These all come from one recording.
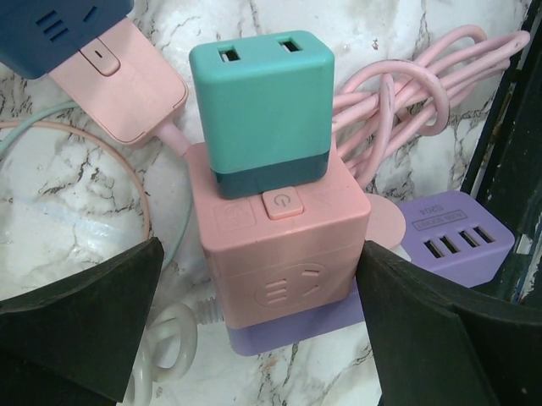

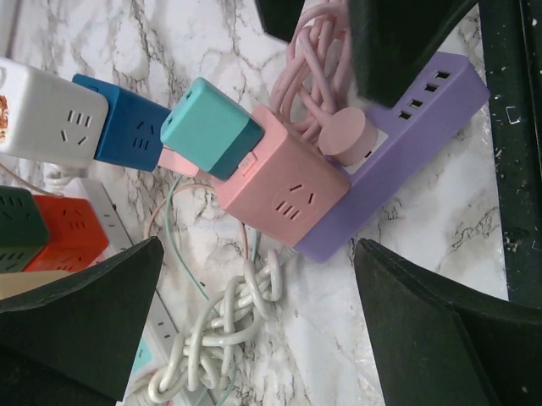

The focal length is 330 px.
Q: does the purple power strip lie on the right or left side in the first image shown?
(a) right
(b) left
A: a
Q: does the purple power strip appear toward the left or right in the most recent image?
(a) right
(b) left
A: a
